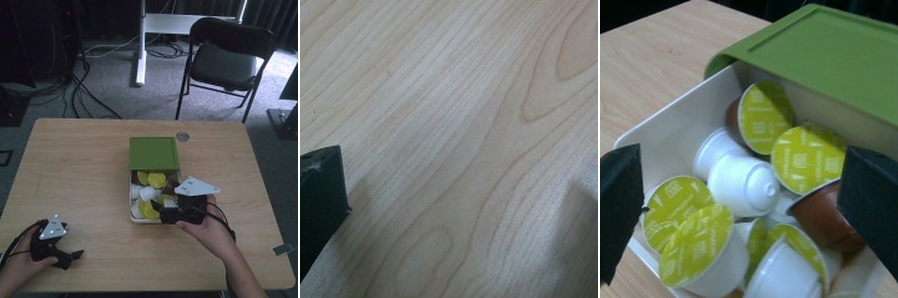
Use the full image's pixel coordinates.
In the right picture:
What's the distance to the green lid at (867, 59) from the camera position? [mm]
206 millimeters, roughly.
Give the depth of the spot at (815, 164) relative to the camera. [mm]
The camera is 204 millimeters from the spot at (815, 164).
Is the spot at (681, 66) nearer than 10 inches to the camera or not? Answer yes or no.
No.
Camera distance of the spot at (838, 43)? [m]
About 0.221 meters from the camera.
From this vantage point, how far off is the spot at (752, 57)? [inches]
7.4 inches.
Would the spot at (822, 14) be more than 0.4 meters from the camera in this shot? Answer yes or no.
No.
